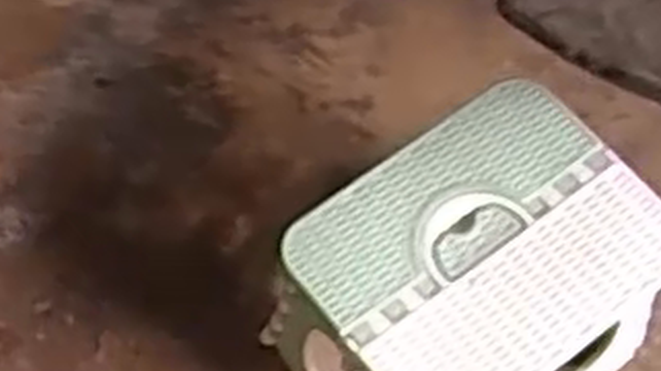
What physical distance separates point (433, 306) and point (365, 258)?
0.177 ft

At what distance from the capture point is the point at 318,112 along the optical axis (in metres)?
1.084

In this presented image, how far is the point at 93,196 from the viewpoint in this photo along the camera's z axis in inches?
42.76

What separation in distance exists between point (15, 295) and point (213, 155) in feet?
0.697

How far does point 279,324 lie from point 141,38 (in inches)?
13.48

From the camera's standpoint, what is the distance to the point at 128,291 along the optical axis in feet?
3.379

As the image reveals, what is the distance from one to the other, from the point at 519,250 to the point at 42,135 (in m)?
0.488

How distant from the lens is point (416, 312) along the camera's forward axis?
788 mm

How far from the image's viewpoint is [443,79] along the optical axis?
108.4 centimetres

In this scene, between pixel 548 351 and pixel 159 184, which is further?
pixel 159 184

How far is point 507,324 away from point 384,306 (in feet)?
0.259

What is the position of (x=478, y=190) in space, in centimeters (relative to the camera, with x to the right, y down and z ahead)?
(9.9, 0.4, 82.4)

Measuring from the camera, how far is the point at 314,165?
1.071 m

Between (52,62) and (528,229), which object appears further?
(52,62)

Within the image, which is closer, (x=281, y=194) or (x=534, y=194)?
(x=534, y=194)

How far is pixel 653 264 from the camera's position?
797 mm

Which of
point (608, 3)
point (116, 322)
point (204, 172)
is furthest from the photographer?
point (204, 172)

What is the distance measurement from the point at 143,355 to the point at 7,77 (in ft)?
1.024

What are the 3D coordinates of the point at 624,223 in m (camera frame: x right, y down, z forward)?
(0.191, 0.025, 0.809)

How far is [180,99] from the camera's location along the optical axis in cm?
107.4

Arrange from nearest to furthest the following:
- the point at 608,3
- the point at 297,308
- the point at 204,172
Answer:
the point at 608,3
the point at 297,308
the point at 204,172

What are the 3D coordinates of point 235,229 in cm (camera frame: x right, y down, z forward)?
(-8.0, 3.7, 102.1)

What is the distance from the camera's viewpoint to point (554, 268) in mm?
801
